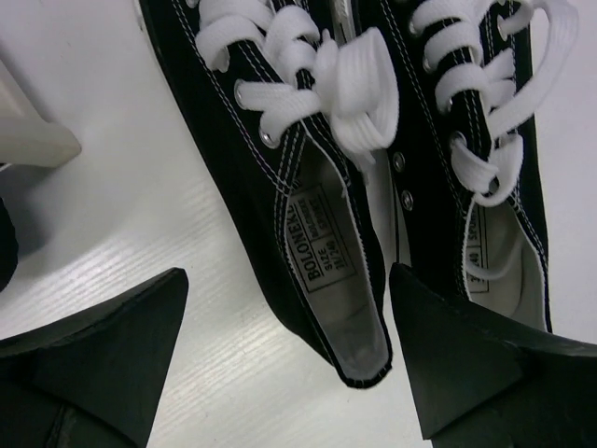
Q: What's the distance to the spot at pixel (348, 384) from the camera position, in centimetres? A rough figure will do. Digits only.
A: 13
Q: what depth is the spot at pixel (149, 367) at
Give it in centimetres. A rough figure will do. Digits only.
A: 11
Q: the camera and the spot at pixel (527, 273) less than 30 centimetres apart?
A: yes
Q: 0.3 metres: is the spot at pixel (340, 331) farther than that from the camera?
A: no
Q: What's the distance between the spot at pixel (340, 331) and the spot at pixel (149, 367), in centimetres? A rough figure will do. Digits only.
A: 8
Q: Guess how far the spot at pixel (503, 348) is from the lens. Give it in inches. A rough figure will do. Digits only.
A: 3
